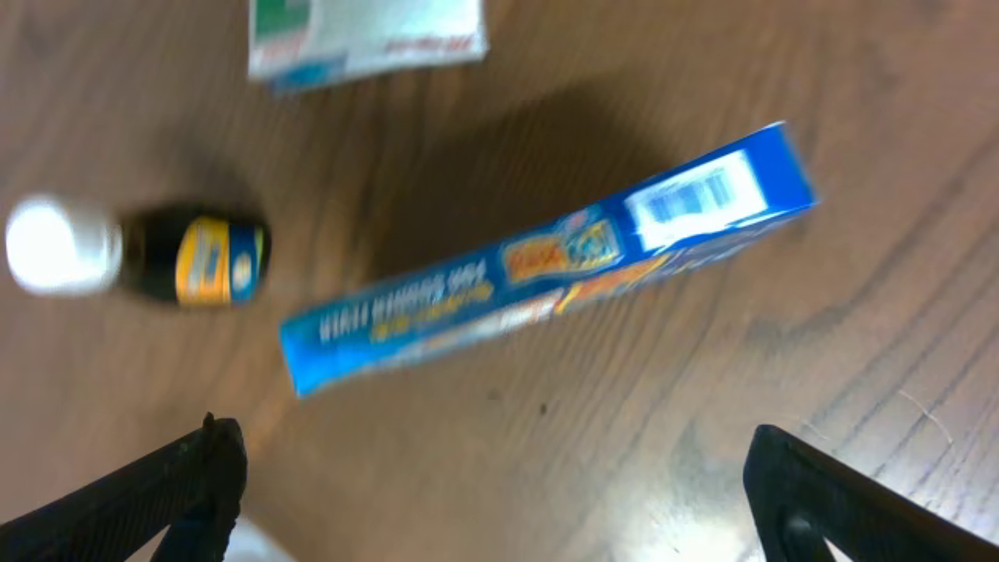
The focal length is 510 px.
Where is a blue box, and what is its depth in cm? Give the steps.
Location: (692, 216)
Endpoints: (292, 374), (801, 170)
Size in pixels = sqrt((801 - 292)^2 + (374 - 170)^2) = 548 px
Real size: about 16.5 cm
Depth = focal length * real size / size in pixels = 510 * 16.5 / 548 = 15.4 cm
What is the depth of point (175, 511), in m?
0.076
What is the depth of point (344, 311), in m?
0.162
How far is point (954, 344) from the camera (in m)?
0.218
